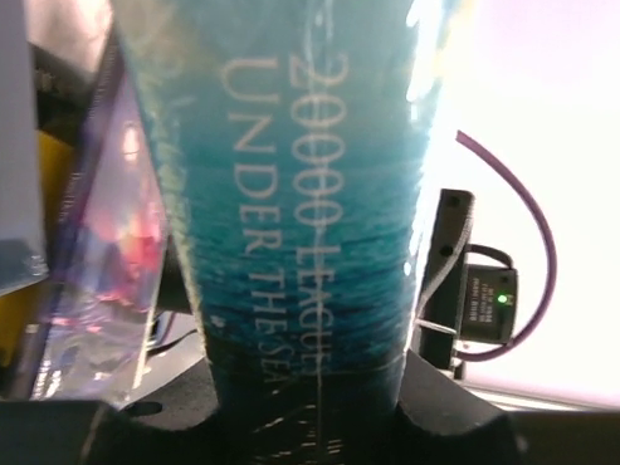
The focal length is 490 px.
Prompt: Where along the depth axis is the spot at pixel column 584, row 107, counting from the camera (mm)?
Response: 733

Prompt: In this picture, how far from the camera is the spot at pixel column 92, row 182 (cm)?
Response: 25.5

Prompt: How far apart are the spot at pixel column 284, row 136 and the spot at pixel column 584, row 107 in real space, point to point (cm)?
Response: 81.8

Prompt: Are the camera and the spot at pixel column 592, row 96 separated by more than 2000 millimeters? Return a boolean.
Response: false

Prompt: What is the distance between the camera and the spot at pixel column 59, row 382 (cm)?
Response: 23.9

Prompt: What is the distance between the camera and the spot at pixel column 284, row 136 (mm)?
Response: 50

